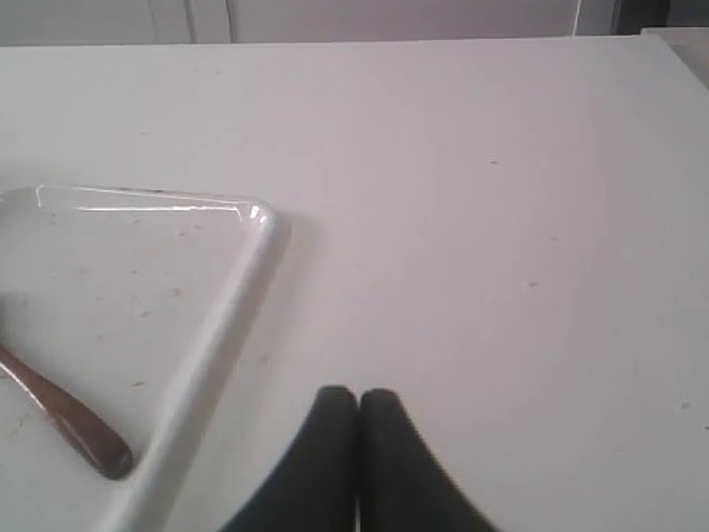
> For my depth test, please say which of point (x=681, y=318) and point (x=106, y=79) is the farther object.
point (x=106, y=79)
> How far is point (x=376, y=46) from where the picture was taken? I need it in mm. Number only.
690
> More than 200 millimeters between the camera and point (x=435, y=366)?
Yes.
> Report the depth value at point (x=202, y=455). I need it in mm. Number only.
303
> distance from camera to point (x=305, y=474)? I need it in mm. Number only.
89
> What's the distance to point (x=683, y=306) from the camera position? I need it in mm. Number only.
362
